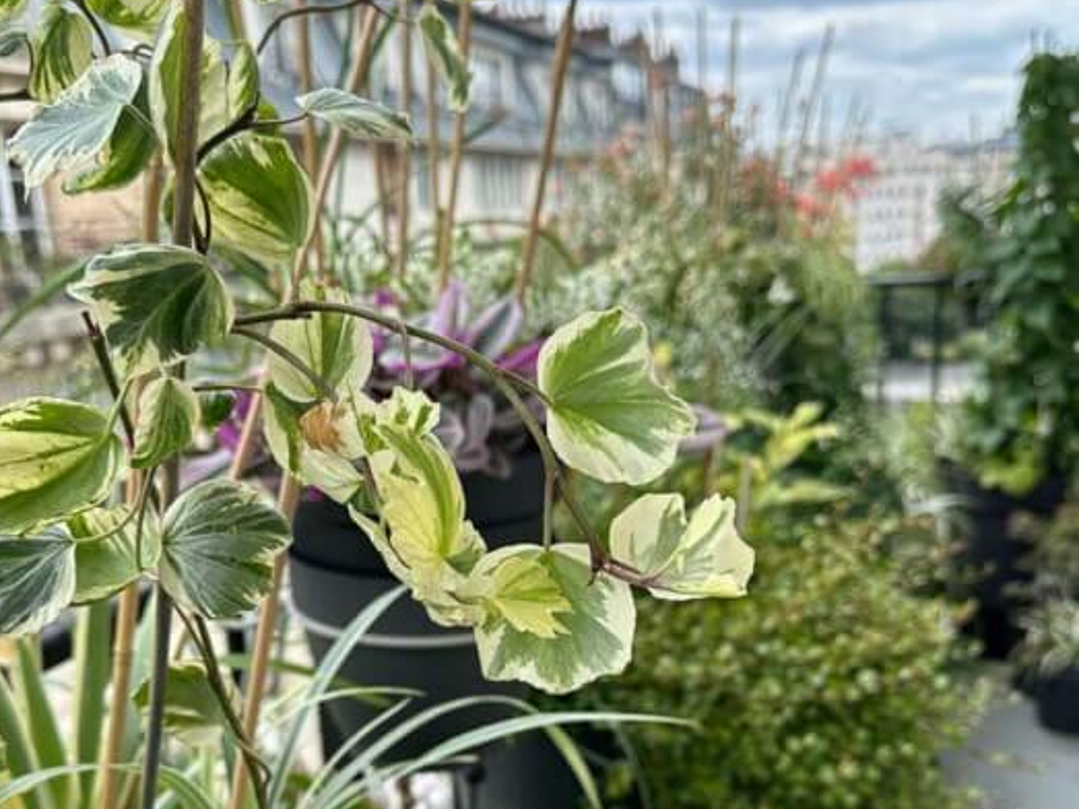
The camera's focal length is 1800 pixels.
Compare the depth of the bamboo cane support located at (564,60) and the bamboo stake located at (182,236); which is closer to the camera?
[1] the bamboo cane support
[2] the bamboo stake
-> [2] the bamboo stake
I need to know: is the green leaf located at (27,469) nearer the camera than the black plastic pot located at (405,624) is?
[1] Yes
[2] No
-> [1] Yes
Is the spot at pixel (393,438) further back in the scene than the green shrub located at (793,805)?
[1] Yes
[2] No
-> [2] No
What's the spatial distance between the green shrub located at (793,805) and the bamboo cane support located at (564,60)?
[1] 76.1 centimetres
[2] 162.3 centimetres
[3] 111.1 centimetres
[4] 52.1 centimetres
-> [1] 76.1 centimetres
